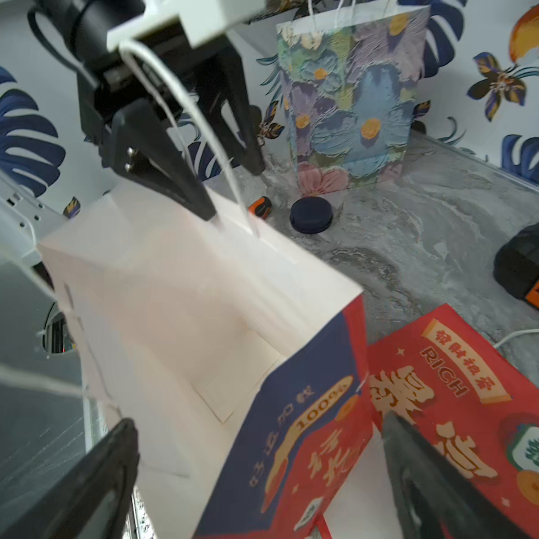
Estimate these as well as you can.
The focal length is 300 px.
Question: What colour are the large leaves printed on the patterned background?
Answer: Dark blue

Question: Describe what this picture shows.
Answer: A black robot gripper holds the edge of an open paper bag over a grey marbled surface, with a floral gift bag, a red bag with gold writing and a small dark round object nearby.

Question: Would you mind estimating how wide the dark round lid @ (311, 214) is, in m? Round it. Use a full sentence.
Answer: The real width of the dark round lid @ (311, 214) is roughly 0.08 metres.

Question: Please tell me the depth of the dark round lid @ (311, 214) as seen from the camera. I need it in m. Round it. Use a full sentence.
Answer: The depth at the dark round lid @ (311, 214) is 0.57 metres.

